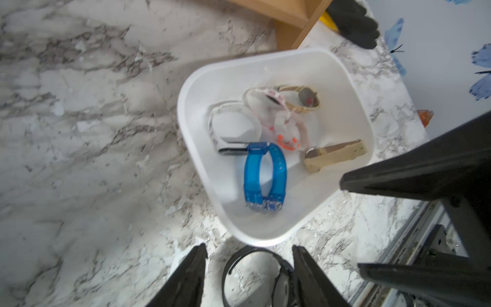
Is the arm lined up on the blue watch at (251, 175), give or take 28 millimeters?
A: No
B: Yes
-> B
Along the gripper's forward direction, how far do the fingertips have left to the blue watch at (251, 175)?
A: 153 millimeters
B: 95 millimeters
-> B
